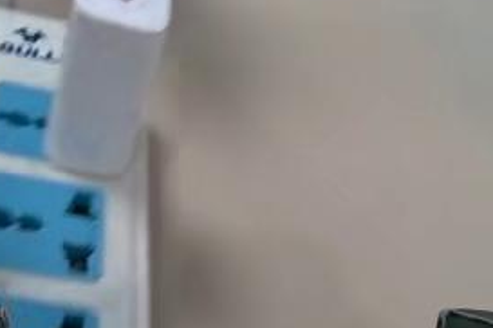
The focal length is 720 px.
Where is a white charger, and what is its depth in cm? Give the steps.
Location: (120, 15)
Opposite edges: (63, 53), (154, 70)
Span in pixels = √((154 - 63)² + (70 - 53)²) = 93 px
Physical span ≈ 2.4 cm
Distance = focal length · physical span / span in pixels = 720 · 2.4 / 93 = 18.6 cm
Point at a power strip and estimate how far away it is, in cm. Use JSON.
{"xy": [20, 233], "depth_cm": 18.5}
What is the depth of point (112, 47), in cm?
18.1
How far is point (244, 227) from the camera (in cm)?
24.7
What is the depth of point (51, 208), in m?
0.194
